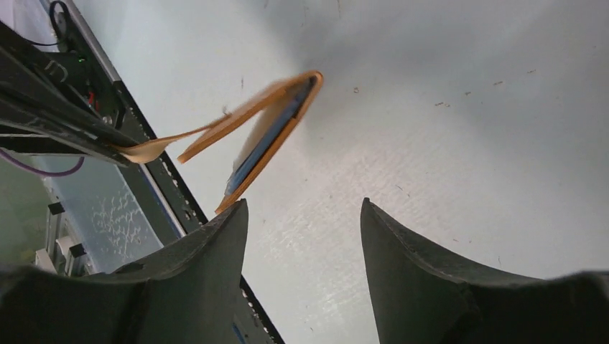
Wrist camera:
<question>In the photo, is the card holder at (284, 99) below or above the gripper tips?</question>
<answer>above</answer>
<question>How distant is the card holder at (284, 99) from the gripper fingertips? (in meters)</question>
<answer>0.056</answer>
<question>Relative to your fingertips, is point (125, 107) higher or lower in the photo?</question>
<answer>higher</answer>
